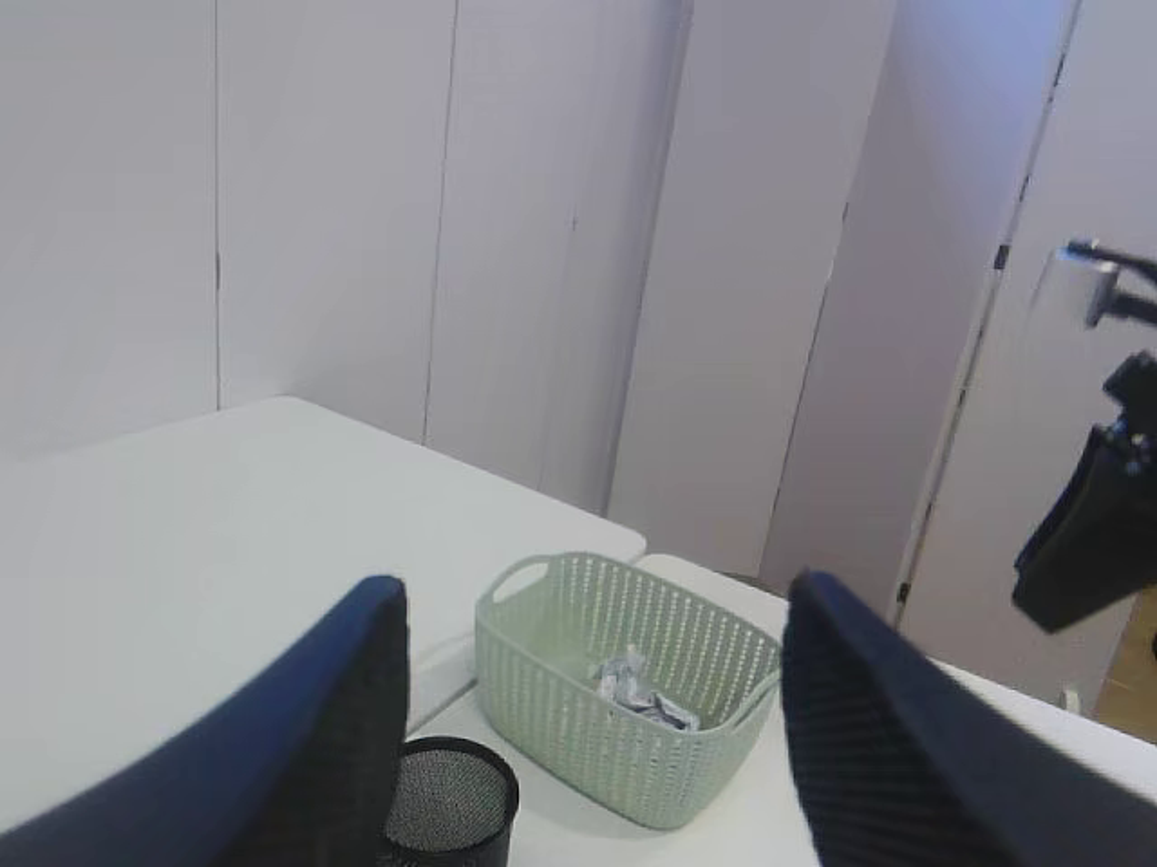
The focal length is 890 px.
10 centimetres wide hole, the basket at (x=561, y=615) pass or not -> No
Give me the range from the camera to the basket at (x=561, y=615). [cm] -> Approx. 77.1 centimetres
